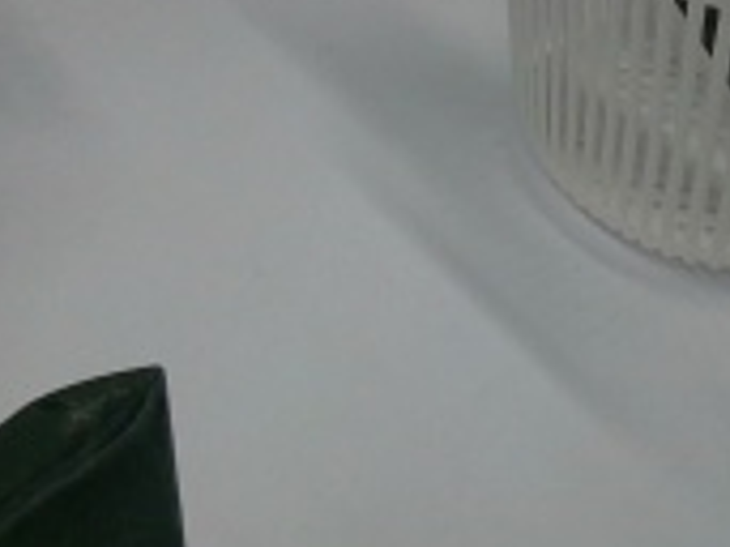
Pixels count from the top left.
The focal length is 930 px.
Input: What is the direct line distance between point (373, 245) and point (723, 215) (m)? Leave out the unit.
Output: 0.100
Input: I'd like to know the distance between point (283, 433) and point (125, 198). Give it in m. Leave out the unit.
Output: 0.110
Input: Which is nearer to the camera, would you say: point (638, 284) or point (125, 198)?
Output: point (638, 284)
